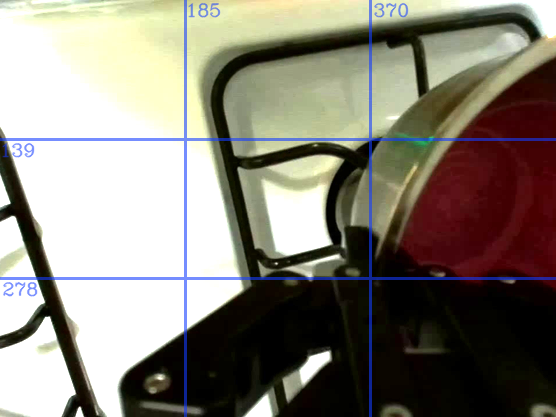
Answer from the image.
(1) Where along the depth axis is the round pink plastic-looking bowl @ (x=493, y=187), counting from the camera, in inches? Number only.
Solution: 9.3
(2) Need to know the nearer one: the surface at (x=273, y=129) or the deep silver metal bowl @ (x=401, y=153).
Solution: deep silver metal bowl @ (x=401, y=153)
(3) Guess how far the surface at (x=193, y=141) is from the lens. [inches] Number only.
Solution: 9.2
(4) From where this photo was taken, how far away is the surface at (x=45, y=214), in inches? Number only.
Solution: 8.7
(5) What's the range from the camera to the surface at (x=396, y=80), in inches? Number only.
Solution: 10.7
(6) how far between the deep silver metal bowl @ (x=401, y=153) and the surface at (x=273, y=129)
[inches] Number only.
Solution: 4.9
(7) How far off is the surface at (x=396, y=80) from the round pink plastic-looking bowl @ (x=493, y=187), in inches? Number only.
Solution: 3.6
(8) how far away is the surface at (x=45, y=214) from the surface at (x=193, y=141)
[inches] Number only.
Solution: 3.3
